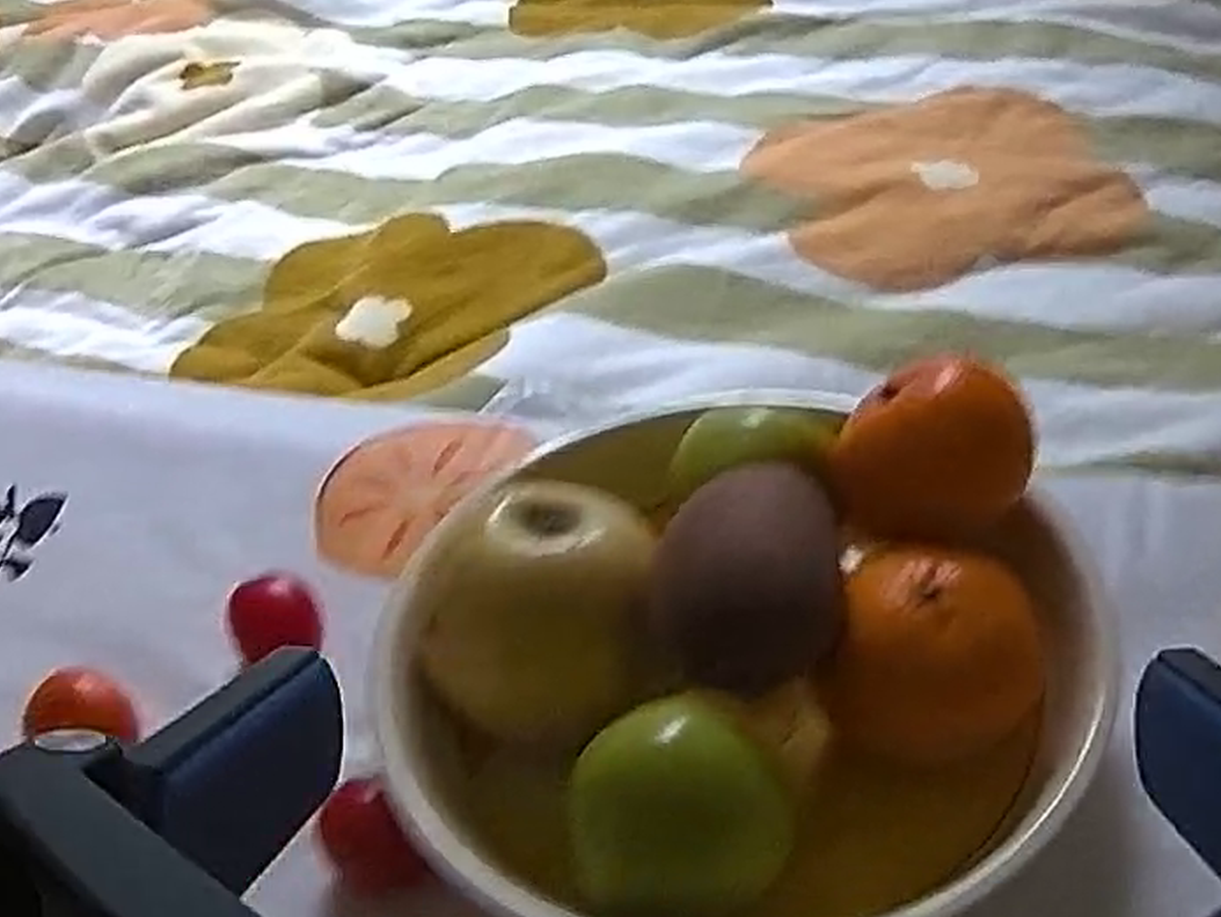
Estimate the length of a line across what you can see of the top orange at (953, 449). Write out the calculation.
Actual span ≈ 5.7 cm
Edges: (827, 449), (1035, 449)
Span in the image = 1035 − 827 = 208 px
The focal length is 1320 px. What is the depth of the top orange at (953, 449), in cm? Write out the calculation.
Depth = focal length × actual span / span in the image = 1320 × 5.7 / 208 = 36.2 cm
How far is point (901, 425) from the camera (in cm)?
35.1
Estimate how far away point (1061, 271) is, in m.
0.843
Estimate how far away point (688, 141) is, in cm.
100.8
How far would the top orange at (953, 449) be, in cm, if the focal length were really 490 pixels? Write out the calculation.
Depth = focal length × actual span / span in the image = 490 × 5.7 / 208 = 13.4 cm
